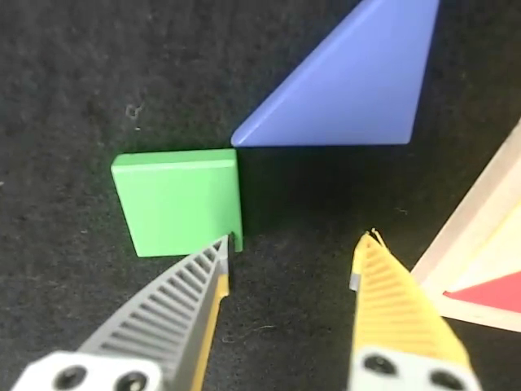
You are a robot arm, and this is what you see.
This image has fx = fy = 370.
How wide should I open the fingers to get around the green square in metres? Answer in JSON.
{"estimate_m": 0.036}

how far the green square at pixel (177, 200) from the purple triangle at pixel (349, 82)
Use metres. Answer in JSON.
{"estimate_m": 0.058}

